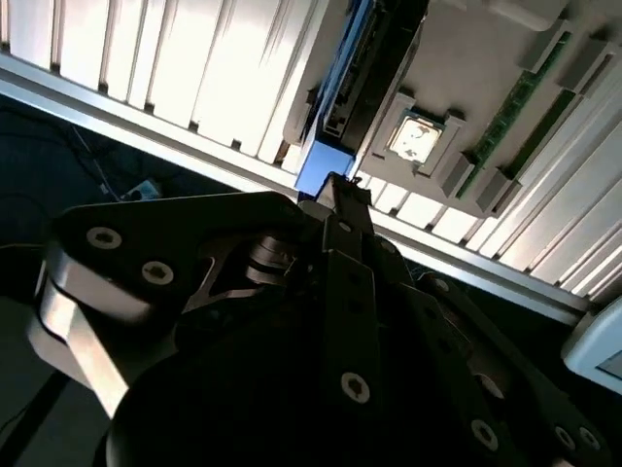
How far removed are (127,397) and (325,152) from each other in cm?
13.8

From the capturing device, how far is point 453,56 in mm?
289

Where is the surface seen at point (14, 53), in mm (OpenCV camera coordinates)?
(-240, -144, 310)

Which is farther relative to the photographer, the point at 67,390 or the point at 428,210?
the point at 67,390

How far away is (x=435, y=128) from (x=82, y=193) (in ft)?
4.370

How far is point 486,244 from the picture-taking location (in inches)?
15.04

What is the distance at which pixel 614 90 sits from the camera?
0.984ft

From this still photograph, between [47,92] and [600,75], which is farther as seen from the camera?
[47,92]

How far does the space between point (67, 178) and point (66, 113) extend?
1.126m

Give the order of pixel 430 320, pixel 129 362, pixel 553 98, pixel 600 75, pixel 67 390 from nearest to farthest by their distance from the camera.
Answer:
pixel 129 362 → pixel 430 320 → pixel 600 75 → pixel 553 98 → pixel 67 390

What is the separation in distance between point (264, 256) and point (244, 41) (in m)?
0.245

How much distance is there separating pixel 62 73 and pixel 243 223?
1.028 feet

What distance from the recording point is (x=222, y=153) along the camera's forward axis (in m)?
0.347

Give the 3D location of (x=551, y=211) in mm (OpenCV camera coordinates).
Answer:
(228, -19, 358)

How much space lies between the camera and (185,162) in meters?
0.351

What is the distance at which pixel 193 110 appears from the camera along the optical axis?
0.329 m

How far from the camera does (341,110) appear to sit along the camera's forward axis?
16.9 cm

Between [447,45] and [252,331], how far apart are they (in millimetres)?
286

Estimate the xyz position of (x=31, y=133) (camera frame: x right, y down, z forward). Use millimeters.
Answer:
(-881, -310, 1205)

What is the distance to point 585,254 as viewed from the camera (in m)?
0.381

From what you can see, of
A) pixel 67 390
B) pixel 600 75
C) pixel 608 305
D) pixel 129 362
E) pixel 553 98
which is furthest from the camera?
pixel 67 390

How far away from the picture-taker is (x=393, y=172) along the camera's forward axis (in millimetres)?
338

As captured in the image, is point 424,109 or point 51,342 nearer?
point 51,342
